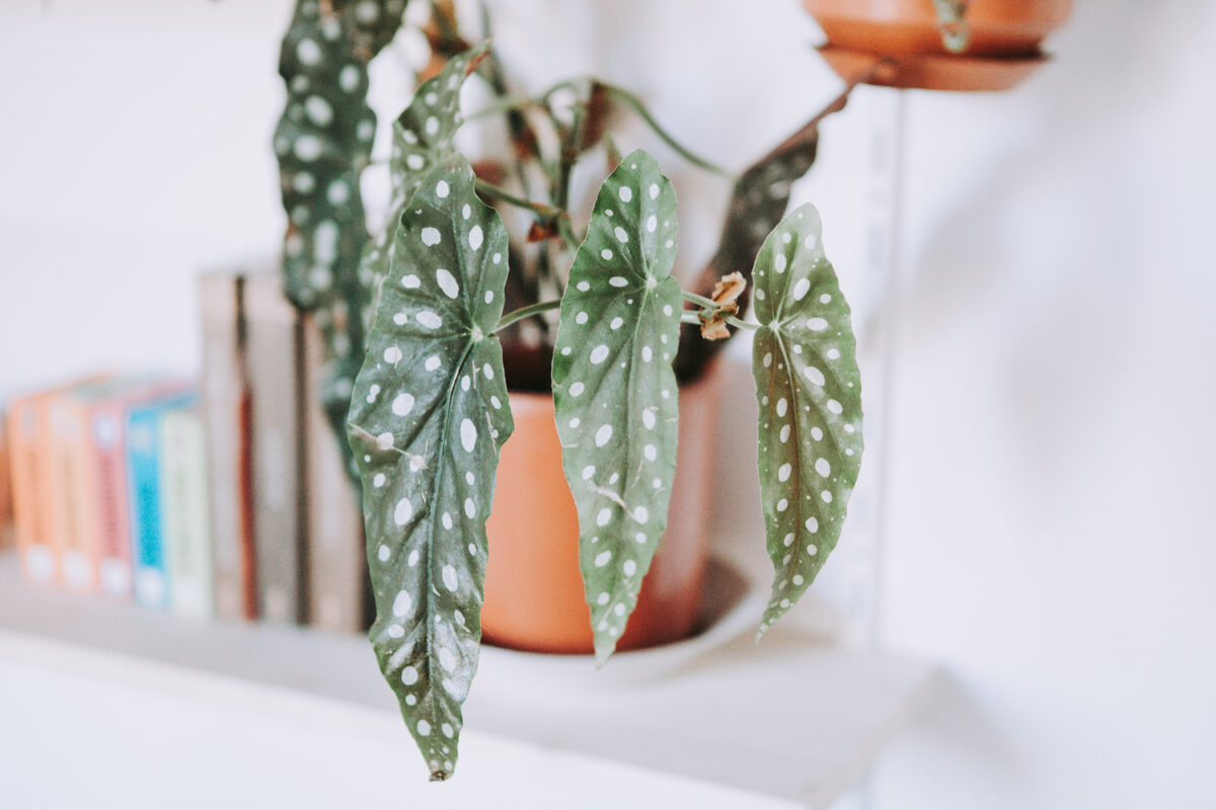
depth to the polka dot leaf seen at (432, 451) = 772 millimetres
the book seen at (229, 443) → the blue book spine seen at (148, 499) length = 82 millimetres
lens-to-pot saucer seen at (636, 664) distance = 924 millimetres
measured distance the pink book spine seen at (110, 499) to the pot saucer seen at (636, 664) = 370 millimetres
the terracotta pot seen at (552, 538) observed depth = 892 millimetres
camera range to the blue book spine seen at (148, 499) = 1076 millimetres
